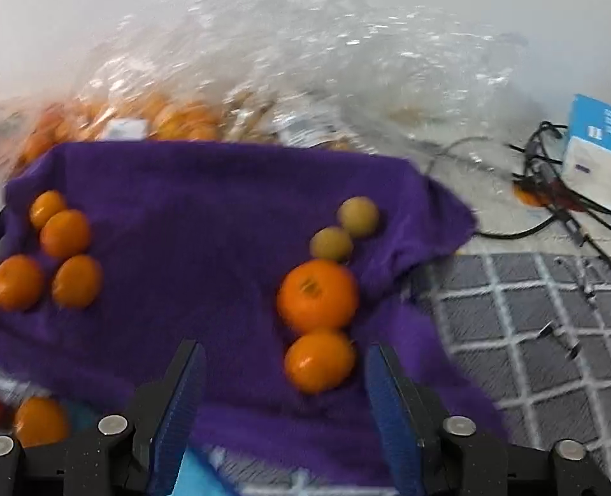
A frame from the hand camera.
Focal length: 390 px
[INFO] additional distance the blue-and-white box located at (606, 158) beyond the larger orange located at (319, 296) (mm): 72
[INFO] the blue-and-white box located at (606, 158) to the grey checked cloth located at (564, 326) dist (mm): 179
[INFO] shallower of the surface at (135, 272) and the grey checked cloth located at (564, 326): grey checked cloth located at (564, 326)
[INFO] measured depth of the purple towel located at (201, 225) (mm): 280
